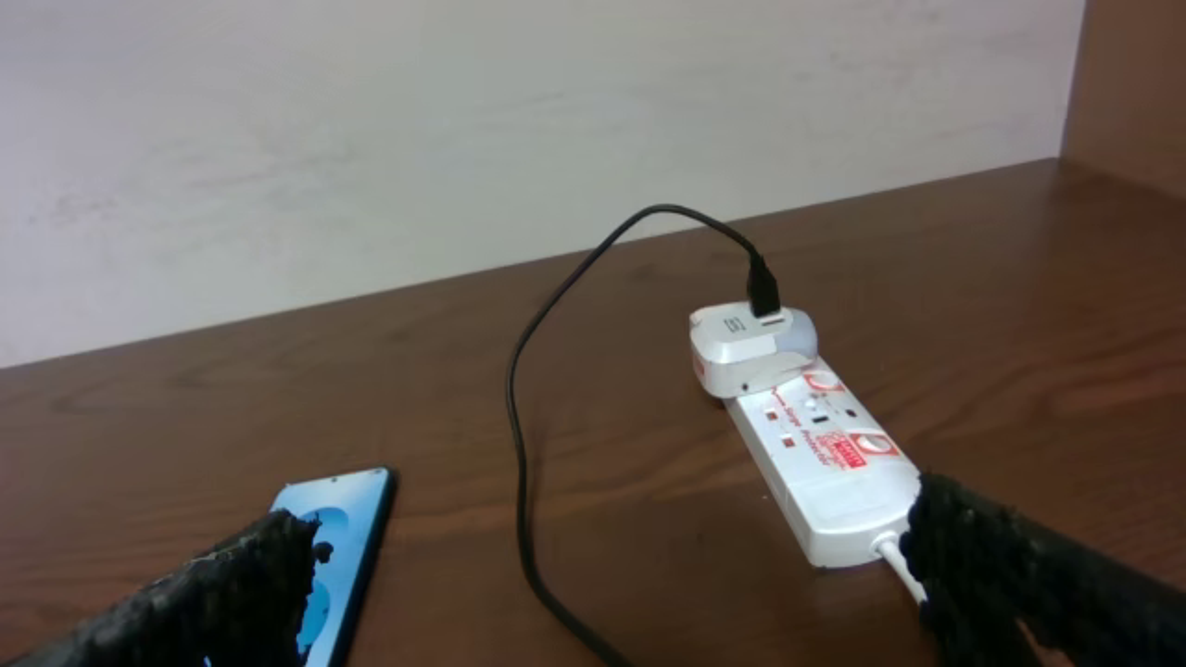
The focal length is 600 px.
[request] Jaw opening for the socket (cm)? Number only.
[reply] 6.8
[request] Quick one: depth of the phone (cm)? Number only.
[reply] 33.0
[request] Any idea how far the socket at (814,445) is from the phone at (343,528) (cm)? Number only.
[reply] 25.7
